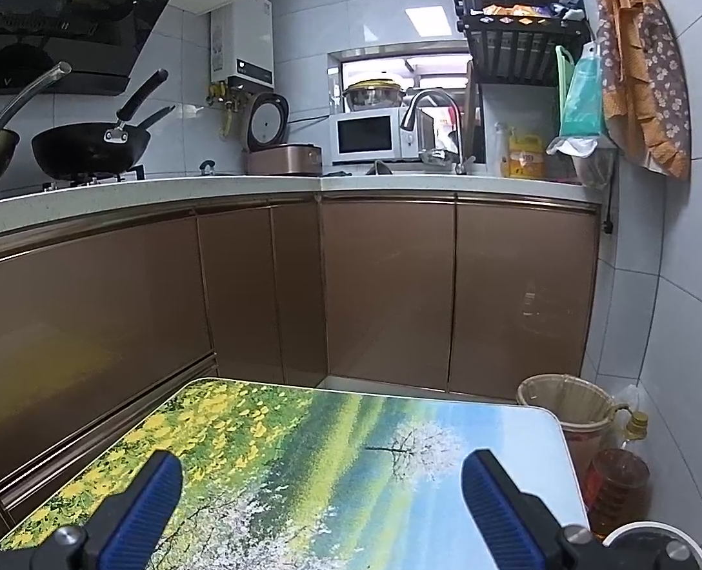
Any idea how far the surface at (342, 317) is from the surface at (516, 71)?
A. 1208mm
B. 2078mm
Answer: A
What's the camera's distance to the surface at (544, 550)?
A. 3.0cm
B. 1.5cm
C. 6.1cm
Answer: C
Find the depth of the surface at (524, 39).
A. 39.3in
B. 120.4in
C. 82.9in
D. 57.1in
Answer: A
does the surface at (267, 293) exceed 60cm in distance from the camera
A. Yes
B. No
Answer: A
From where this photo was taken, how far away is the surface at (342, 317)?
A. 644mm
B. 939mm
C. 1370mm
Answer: C
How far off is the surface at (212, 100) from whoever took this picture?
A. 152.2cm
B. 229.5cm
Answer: A
